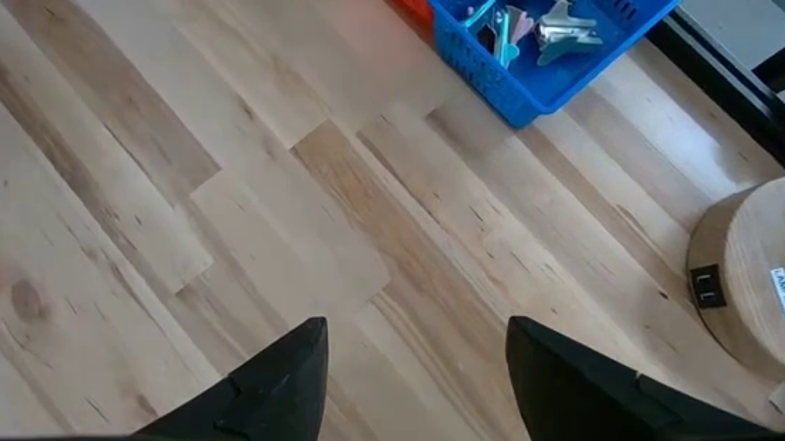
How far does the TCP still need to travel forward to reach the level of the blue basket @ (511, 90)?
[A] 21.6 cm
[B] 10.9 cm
A
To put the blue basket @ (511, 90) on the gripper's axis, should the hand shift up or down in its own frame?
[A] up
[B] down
A
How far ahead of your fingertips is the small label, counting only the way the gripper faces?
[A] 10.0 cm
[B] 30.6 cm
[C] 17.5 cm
C
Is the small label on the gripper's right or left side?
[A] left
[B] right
B
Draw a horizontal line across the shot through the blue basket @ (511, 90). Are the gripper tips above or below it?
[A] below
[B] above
A
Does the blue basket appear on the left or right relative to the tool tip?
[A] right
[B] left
A
